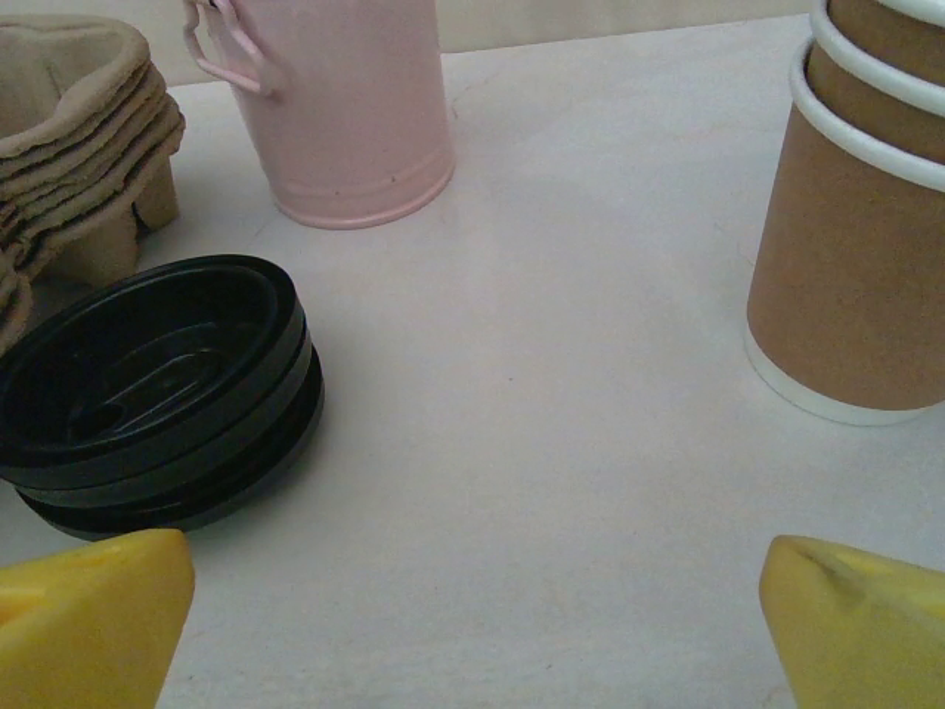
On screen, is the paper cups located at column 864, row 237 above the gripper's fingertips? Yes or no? Yes.
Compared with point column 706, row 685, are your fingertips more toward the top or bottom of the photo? Top.
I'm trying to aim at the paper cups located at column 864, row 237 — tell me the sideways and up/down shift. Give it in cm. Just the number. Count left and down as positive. [-8.8, -3.7]
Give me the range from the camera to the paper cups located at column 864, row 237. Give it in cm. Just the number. 13.1
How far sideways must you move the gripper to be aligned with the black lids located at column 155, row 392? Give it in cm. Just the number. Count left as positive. +9.9
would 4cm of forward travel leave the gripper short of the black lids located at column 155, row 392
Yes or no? Yes.
